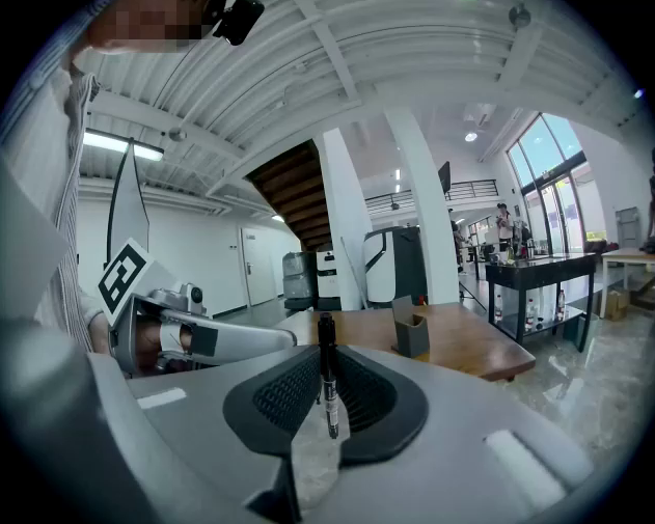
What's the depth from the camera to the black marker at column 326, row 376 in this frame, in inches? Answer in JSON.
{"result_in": 3.8}
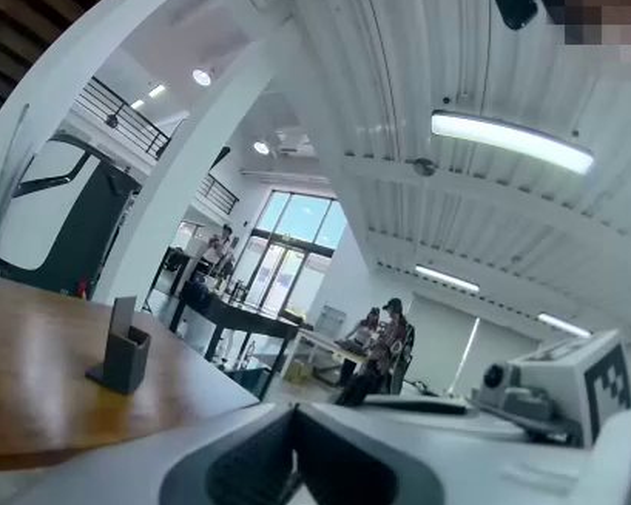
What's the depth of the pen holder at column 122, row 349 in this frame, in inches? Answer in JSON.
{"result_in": 11.2}
